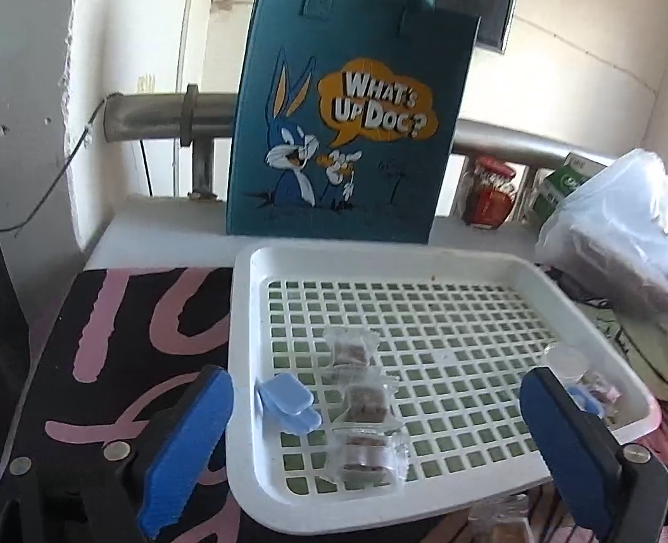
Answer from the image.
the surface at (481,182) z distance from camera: 53.1 cm
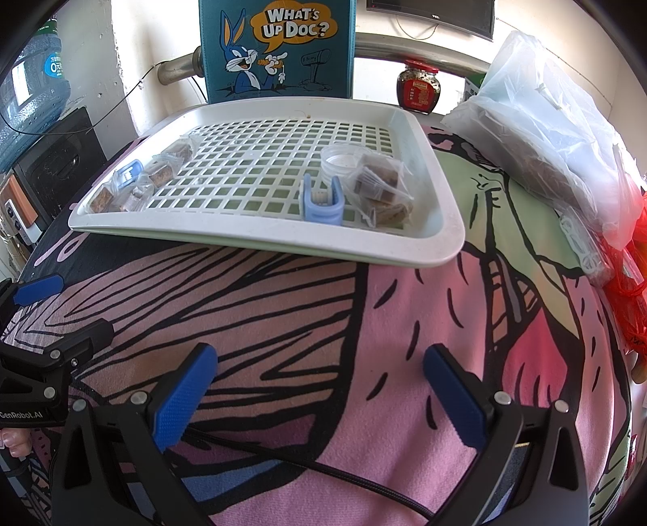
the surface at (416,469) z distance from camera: 7.7 cm
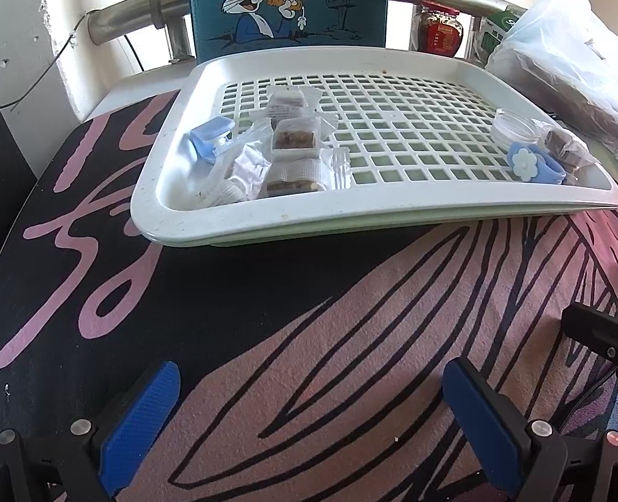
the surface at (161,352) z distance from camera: 11.4 cm
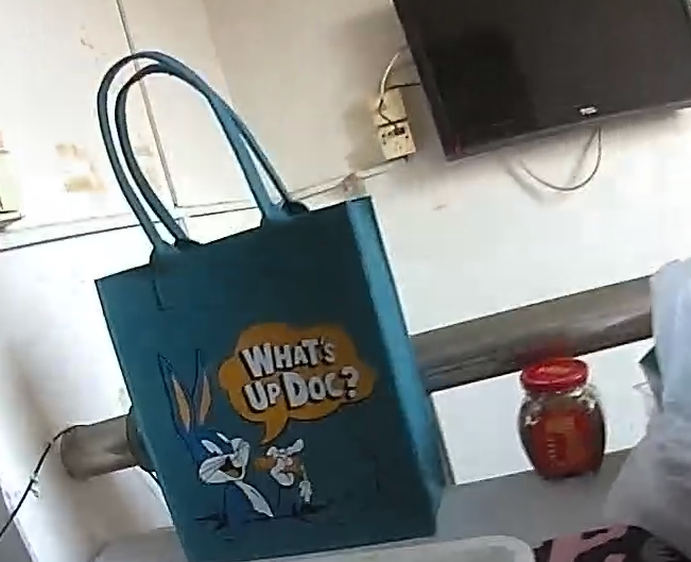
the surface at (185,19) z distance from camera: 151.1 cm
